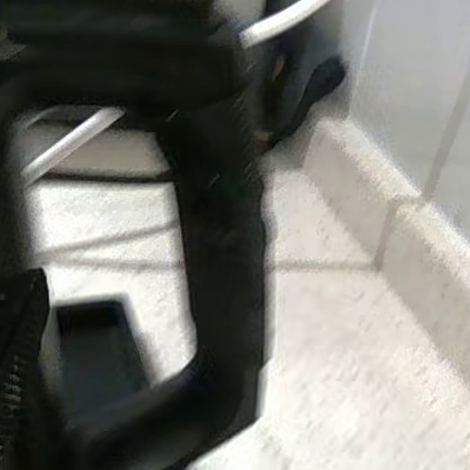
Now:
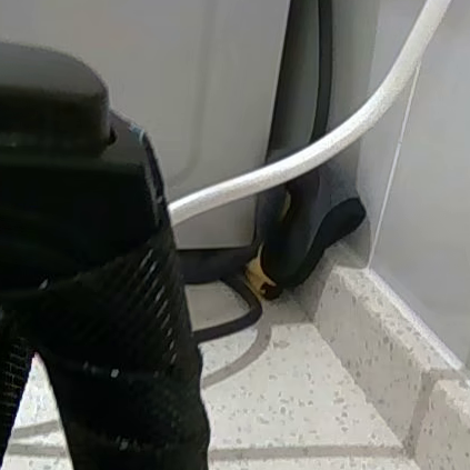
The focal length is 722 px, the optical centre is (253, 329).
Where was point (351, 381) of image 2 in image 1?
[333, 215]
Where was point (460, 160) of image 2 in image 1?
[422, 19]
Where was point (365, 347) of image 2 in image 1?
[344, 185]
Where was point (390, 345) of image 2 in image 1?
[364, 181]
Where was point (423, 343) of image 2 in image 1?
[390, 177]
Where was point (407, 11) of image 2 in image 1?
out of view
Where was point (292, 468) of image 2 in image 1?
[283, 277]
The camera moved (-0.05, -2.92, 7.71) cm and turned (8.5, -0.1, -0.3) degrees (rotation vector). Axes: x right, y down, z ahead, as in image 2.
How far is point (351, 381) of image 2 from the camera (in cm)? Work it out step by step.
Match in image 1: (333, 215)
Lens distortion: small
Corrected for the turn = (333, 215) rotated by (-8.5, 0.1, 0.3) degrees = (334, 323)
Parallax in y = 323 - 381 = -58 px
Pixels from centre = 323 - 329 = -6 px
Depth = (focal length * move down - pixels from centre * move ahead) / parallax = (722 * (-2.92) - (-6) * 7.71) / (-58) = (-2108.24 - (-46.26)) / (-58) = -2061.98 / (-58) = 35.6 cm
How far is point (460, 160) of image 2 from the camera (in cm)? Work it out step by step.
Match in image 1: (422, 19)
Lens distortion: small
Corrected for the turn = (422, 19) rotated by (-8.5, 0.1, 0.3) degrees = (416, 140)
Parallax in x = 416 - 460 = -44 px
Pixels from centre = 416 - 253 = 163 px
Depth = (focal length * move right - pixels from centre * move ahead) / parallax = (722 * (-0.05) - 163 * 7.71) / (-44) = (-36.1 - 1256.73) / (-44) = -1292.83 / (-44) = 29.4 cm
